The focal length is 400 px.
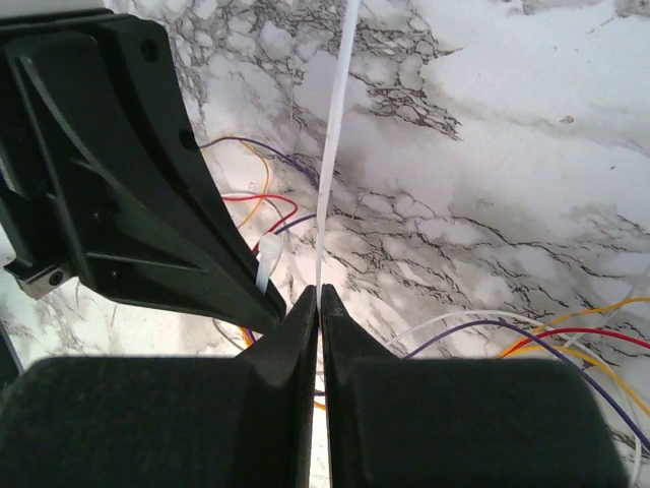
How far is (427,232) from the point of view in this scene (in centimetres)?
23.1

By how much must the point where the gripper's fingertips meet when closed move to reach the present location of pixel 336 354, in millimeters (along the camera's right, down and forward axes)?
(8, 4, -66)

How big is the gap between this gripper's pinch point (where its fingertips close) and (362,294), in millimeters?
97

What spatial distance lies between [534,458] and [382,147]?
0.237m

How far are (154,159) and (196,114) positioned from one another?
199 mm

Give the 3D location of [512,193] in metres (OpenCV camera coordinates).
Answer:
(0.100, -0.028, 0.215)

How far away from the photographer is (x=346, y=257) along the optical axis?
0.820 ft

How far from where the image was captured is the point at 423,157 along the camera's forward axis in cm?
23.9

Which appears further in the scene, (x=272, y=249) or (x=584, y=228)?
(x=584, y=228)

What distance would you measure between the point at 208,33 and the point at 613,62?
0.294 meters

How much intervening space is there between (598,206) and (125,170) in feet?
0.698

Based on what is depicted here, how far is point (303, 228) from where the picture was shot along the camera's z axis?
26.6cm

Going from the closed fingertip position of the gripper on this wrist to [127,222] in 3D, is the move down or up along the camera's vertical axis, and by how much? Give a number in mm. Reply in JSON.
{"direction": "up", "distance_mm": 27}

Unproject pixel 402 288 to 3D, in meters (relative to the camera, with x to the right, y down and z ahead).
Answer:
(0.044, 0.024, 0.232)

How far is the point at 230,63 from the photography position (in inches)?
12.56

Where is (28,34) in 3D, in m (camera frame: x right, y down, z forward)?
(-0.086, -0.061, 0.114)

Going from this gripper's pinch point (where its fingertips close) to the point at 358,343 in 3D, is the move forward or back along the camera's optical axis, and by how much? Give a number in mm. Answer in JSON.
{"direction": "back", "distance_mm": 59}

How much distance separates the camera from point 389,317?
9.15 inches

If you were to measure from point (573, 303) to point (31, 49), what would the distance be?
9.26 inches

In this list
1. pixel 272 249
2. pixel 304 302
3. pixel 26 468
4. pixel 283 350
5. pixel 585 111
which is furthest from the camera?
pixel 585 111

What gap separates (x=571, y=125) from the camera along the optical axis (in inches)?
8.19

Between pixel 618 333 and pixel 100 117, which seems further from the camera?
pixel 618 333

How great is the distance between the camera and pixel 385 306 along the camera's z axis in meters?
0.235

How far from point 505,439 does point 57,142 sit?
14.9 cm

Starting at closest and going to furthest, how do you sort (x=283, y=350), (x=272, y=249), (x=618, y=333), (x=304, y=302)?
(x=283, y=350), (x=304, y=302), (x=272, y=249), (x=618, y=333)

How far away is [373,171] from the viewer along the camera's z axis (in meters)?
0.252
